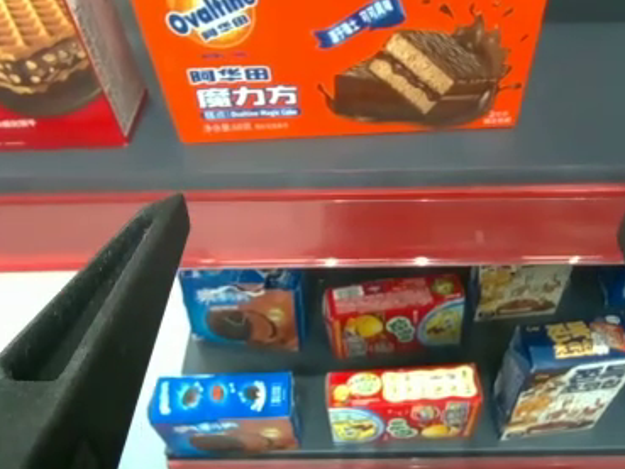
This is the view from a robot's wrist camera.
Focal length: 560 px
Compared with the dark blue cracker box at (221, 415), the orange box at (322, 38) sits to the right in the photo.
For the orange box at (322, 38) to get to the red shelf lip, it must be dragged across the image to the right.
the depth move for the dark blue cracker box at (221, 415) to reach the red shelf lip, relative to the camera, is closer
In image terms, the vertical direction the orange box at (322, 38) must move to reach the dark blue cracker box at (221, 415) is down.
